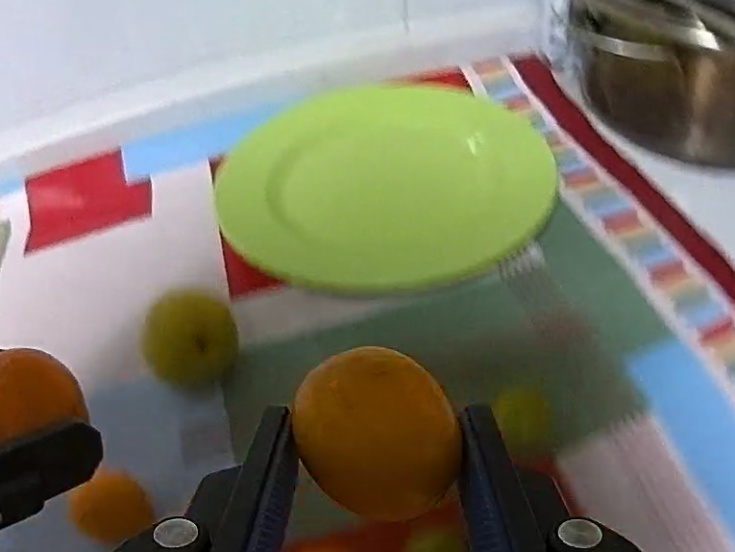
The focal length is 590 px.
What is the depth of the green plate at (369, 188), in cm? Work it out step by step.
Real span: about 21.6 cm
Opposite edges: (214, 189), (555, 189)
Span in pixels = 555 - 214 = 341 px
Depth = focal length * real span / span in pixels = 590 * 21.6 / 341 = 37.4 cm
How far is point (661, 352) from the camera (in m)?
0.273
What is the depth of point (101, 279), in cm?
35.1
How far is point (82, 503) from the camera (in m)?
0.211
